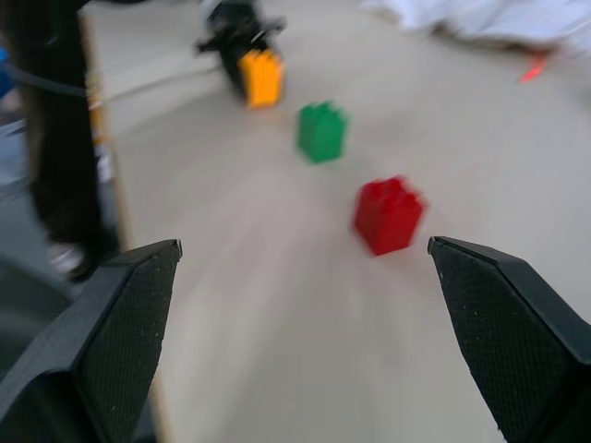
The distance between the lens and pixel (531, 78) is 469 millimetres.
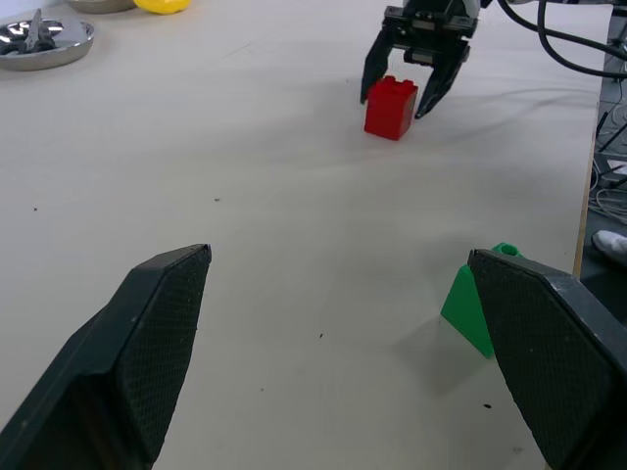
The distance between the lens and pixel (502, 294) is 86 millimetres.
